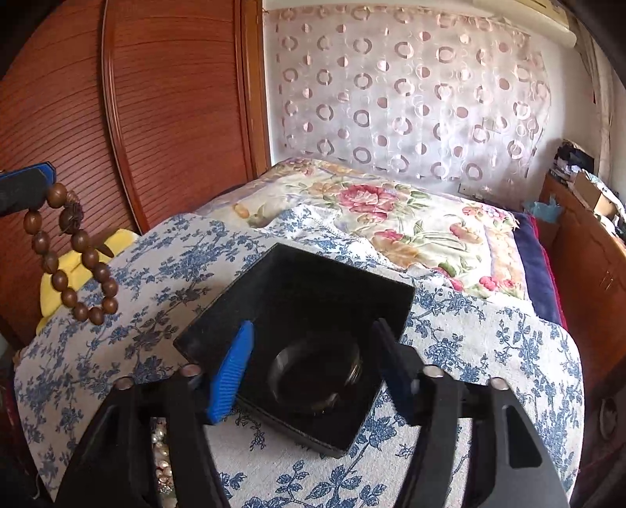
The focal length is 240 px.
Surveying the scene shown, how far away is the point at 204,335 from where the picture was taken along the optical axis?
0.160 m

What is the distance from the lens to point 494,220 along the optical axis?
0.898m

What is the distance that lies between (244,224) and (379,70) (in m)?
1.591

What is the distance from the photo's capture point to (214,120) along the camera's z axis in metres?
0.918

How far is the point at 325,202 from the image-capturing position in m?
1.017

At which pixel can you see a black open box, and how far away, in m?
(313, 297), 0.221 m

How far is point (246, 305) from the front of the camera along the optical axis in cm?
19.6

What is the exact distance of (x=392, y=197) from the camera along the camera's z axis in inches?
41.22

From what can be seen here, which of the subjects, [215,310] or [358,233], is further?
[358,233]

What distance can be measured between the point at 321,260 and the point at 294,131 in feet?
7.015

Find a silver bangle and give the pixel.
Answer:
(317, 371)

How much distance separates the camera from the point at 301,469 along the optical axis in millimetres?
119

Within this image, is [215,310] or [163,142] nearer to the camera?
[215,310]

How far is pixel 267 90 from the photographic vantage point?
1.767 meters

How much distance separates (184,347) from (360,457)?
0.144m

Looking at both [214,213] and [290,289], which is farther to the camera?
[214,213]

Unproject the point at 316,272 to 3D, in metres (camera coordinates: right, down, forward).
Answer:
(0.004, 0.007, 0.206)

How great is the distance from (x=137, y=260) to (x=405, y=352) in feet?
1.232

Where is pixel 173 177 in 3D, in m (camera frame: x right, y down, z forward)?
(-0.574, -0.357, 0.835)
